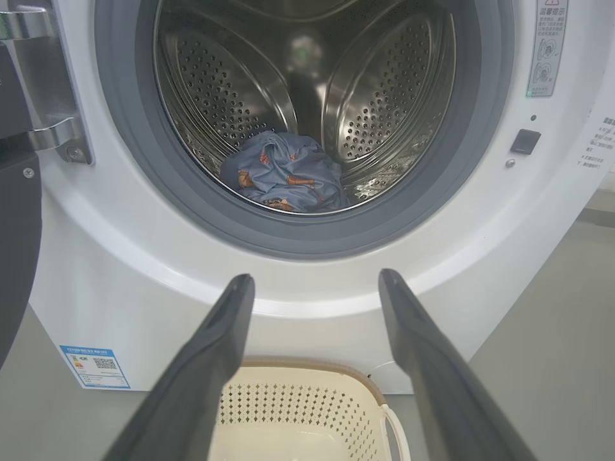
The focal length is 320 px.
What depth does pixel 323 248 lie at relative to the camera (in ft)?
1.135

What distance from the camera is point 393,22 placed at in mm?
471

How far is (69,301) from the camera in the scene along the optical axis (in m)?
0.352

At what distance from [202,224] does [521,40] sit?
1.058 ft

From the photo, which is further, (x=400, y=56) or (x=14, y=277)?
(x=400, y=56)

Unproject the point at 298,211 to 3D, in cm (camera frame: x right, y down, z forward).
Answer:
(-1.2, -2.4, 42.3)

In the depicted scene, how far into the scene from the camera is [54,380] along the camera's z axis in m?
0.491

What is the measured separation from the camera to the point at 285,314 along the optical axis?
38.4 cm

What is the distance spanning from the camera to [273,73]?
52.0 centimetres

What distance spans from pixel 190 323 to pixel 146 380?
0.153 metres

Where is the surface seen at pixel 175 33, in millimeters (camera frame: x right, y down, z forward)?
(-216, -323, 511)

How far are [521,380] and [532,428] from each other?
0.321 ft

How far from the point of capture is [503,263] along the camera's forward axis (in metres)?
0.347

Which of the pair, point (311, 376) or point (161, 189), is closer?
point (161, 189)

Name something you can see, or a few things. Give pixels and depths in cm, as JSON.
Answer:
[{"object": "steel drum", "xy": [312, 96], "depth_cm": 53.9}]

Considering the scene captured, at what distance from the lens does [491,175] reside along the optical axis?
0.301m

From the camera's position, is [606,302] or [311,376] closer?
[311,376]

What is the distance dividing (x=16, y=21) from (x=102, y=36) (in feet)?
0.158
